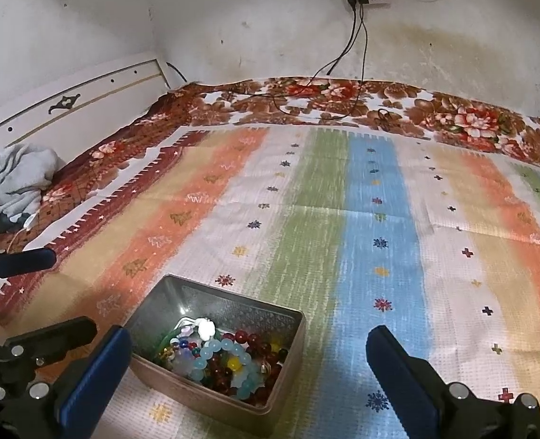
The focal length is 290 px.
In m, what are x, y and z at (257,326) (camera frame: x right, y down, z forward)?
(-0.011, 0.098, 0.257)

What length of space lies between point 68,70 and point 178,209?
2.796 feet

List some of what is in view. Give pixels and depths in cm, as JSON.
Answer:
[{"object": "brown floral blanket", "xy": [431, 112], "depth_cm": 85.9}]

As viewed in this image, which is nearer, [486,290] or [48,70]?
[486,290]

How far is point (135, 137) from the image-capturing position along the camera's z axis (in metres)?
0.863

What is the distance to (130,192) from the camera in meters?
0.574

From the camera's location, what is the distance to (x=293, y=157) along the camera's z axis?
64.9 cm

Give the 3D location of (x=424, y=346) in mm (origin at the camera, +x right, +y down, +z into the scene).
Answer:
(163, 126, 251)

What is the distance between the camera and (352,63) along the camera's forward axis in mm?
1029

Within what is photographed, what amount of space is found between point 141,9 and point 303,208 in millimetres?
1360

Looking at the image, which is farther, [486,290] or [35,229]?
[35,229]

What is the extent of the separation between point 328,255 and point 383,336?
288mm

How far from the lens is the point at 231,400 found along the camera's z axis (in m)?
0.166

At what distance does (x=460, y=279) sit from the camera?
323mm

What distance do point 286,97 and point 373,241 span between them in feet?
2.636

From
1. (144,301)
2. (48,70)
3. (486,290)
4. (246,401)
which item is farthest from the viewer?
(48,70)

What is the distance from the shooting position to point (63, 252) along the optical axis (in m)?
0.399

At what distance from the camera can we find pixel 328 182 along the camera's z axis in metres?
0.546
